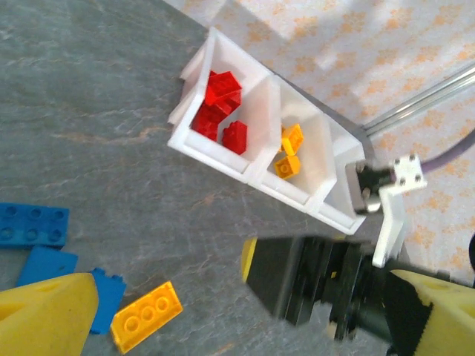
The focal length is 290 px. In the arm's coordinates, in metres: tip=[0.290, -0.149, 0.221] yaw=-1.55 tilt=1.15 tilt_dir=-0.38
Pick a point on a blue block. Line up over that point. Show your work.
Blue block: pixel (28, 226)
Spot straight below the gripper: (67, 327)
Error right in the picture: about -0.052 m
Error up in the picture: about 0.066 m
Picture right, in the arm's axes = (cos(yaw), sin(yaw)) = (cos(-1.55), sin(-1.55)) = (0.021, -1.000)
Picture up, in the arm's axes = (-sin(yaw), cos(yaw)) = (1.000, 0.021)
Move = error right * picture right + error up * picture up = -0.052 * (0.021, -1.000) + 0.066 * (1.000, 0.021) = (0.065, 0.053) m
Goal = tip + move = (0.290, -0.149) + (0.065, 0.053) = (0.355, -0.096) m
Distance to move = sqrt(0.065^2 + 0.053^2) = 0.084 m
Lined up before moving (within 0.02 m)? 0.084 >= 0.02, so no
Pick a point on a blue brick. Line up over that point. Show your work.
Blue brick: pixel (47, 263)
Spot straight below the gripper: (67, 327)
Error right in the picture: about -0.032 m
Error up in the picture: about 0.039 m
Picture right, in the arm's axes = (cos(yaw), sin(yaw)) = (cos(-1.55), sin(-1.55)) = (0.021, -1.000)
Picture up, in the arm's axes = (-sin(yaw), cos(yaw)) = (1.000, 0.021)
Move = error right * picture right + error up * picture up = -0.032 * (0.021, -1.000) + 0.039 * (1.000, 0.021) = (0.038, 0.033) m
Goal = tip + move = (0.290, -0.149) + (0.038, 0.033) = (0.328, -0.116) m
Distance to move = sqrt(0.038^2 + 0.033^2) = 0.050 m
Lined up before moving (within 0.02 m)? 0.050 >= 0.02, so no
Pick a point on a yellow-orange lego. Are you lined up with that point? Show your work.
Yellow-orange lego: pixel (154, 309)
Spot straight below the gripper: (67, 327)
Error right in the picture: about 0.065 m
Error up in the picture: about 0.018 m
Picture right, in the arm's axes = (cos(yaw), sin(yaw)) = (cos(-1.55), sin(-1.55)) = (0.021, -1.000)
Picture up, in the arm's axes = (-sin(yaw), cos(yaw)) = (1.000, 0.021)
Move = error right * picture right + error up * picture up = 0.065 * (0.021, -1.000) + 0.018 * (1.000, 0.021) = (0.019, -0.065) m
Goal = tip + move = (0.290, -0.149) + (0.019, -0.065) = (0.309, -0.214) m
Distance to move = sqrt(0.019^2 + (-0.065)^2) = 0.068 m
Lined up (within 0.02 m)? 0.068 >= 0.02, so no
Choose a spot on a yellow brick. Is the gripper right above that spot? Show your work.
Yellow brick: pixel (292, 136)
Spot straight below the gripper: (67, 327)
Error right in the picture: about 0.246 m
Error up in the picture: about 0.287 m
Picture right, in the arm's axes = (cos(yaw), sin(yaw)) = (cos(-1.55), sin(-1.55)) = (0.021, -1.000)
Picture up, in the arm's axes = (-sin(yaw), cos(yaw)) = (1.000, 0.021)
Move = error right * picture right + error up * picture up = 0.246 * (0.021, -1.000) + 0.287 * (1.000, 0.021) = (0.292, -0.240) m
Goal = tip + move = (0.290, -0.149) + (0.292, -0.240) = (0.582, -0.389) m
Distance to move = sqrt(0.292^2 + (-0.240)^2) = 0.378 m
Lined up (within 0.02 m)? 0.378 >= 0.02, so no
